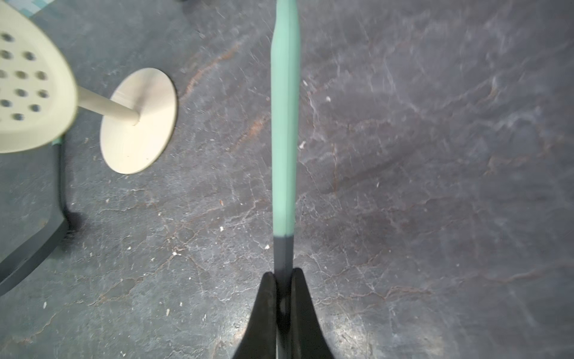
Give me the depth of point (430, 281).
Answer: 6 in
Would point (483, 148) be farther from the viewpoint than point (290, 91)? (yes/no)
Answer: yes
What's the distance from my viewpoint to point (259, 209)?
Answer: 8 in
